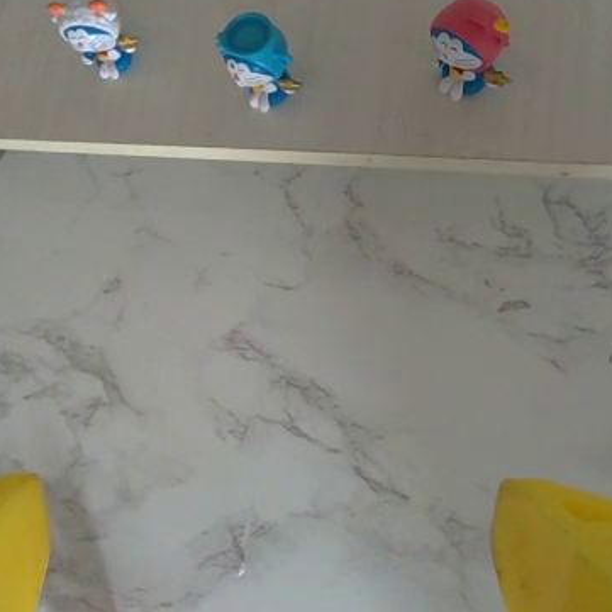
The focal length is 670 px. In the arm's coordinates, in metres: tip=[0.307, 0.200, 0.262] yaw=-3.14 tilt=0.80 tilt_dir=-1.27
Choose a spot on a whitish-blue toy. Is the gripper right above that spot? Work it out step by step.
Whitish-blue toy: pixel (89, 36)
Spot straight below the gripper: (425, 489)
Gap right in the picture: about -0.136 m
Gap up in the picture: about 0.207 m
Picture right, in the arm's axes = (cos(yaw), sin(yaw)) = (cos(-3.14), sin(-3.14)) = (-1.000, -0.002)
Picture up, in the arm's axes = (-sin(yaw), cos(yaw)) = (0.002, -1.000)
Move = gap right * picture right + gap up * picture up = -0.136 * (-1.000, -0.002) + 0.207 * (0.002, -1.000) = (0.136, -0.207) m
Target = tip + move = (0.307, 0.200) + (0.136, -0.207) = (0.443, -0.007) m
Distance to move = sqrt(0.136^2 + (-0.207)^2) = 0.248 m
Lined up (within 0.02 m)? 0.248 >= 0.02, so no
